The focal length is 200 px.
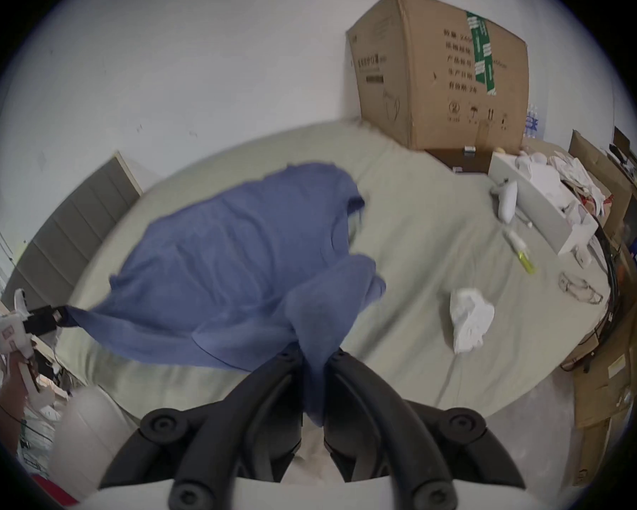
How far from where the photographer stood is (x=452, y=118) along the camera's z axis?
1.363ft

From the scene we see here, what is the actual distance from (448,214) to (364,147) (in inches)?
14.32

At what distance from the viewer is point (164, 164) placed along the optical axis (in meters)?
0.941

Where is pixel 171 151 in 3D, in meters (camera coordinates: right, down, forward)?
(-0.880, -0.637, 0.898)

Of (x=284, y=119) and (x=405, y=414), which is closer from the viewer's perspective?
(x=405, y=414)

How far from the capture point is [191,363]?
0.199 meters

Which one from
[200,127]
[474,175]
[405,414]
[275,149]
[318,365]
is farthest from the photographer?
[200,127]

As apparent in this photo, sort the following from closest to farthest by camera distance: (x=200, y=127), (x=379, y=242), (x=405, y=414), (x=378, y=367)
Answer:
(x=405, y=414) < (x=378, y=367) < (x=379, y=242) < (x=200, y=127)

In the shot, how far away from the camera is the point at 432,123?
44.2 centimetres

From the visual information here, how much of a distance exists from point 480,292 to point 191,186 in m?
0.893

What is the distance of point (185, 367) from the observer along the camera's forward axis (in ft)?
0.664

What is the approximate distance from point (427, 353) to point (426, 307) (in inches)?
2.10

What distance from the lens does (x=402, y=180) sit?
15.32 inches

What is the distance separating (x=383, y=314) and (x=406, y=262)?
82mm

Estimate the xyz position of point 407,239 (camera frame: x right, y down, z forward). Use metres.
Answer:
(0.131, -0.023, 0.277)

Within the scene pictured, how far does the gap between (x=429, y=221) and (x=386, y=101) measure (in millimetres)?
545

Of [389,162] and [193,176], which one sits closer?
[389,162]

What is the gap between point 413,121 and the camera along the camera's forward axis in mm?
447

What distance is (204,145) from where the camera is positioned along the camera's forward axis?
3.046 ft

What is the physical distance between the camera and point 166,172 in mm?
983

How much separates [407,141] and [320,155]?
26.8 centimetres

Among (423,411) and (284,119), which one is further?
(284,119)

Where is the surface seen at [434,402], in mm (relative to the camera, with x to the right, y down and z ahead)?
(113, 139, 138)
